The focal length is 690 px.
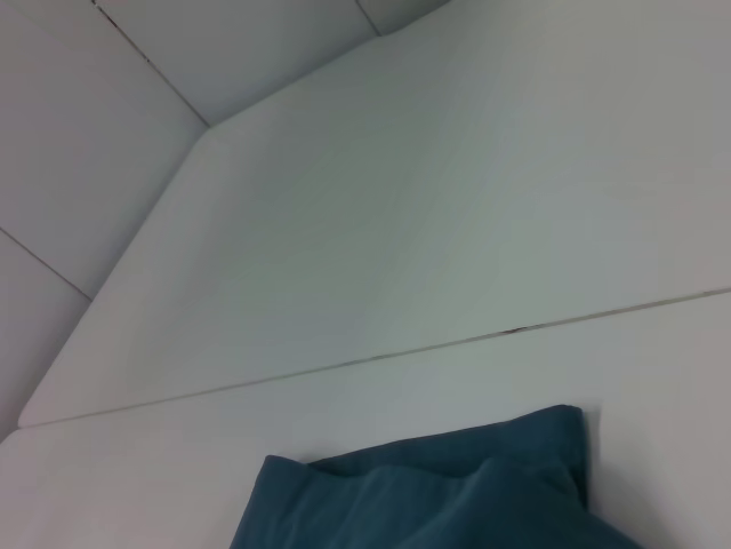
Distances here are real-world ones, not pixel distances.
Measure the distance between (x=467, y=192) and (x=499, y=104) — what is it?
116 millimetres

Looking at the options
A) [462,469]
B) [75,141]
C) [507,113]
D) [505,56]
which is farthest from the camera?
[75,141]

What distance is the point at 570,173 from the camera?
0.511 m

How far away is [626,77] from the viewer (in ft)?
1.801

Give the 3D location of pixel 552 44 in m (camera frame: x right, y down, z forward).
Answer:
(0.169, -0.220, 0.657)

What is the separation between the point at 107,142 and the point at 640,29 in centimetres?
79.8

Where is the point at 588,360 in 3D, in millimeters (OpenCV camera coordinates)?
(121, 47, 390)

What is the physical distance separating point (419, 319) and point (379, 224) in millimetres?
152

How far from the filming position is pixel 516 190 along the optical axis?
1.767ft

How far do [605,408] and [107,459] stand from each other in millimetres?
485

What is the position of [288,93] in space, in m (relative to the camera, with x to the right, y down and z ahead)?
(-0.129, -0.283, 1.066)

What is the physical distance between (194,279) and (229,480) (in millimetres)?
344

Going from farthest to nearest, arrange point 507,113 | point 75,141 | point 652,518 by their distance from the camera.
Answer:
point 75,141, point 507,113, point 652,518

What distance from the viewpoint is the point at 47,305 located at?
966 millimetres

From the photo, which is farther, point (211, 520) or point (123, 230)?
point (123, 230)

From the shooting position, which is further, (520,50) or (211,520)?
(520,50)

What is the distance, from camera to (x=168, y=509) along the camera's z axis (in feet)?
1.784

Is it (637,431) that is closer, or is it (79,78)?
(637,431)

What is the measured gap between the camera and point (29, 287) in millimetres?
952

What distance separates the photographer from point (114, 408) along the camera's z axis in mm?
721

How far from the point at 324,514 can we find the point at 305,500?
0.016 meters

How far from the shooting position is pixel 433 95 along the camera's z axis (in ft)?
2.433

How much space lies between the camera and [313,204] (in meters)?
0.747
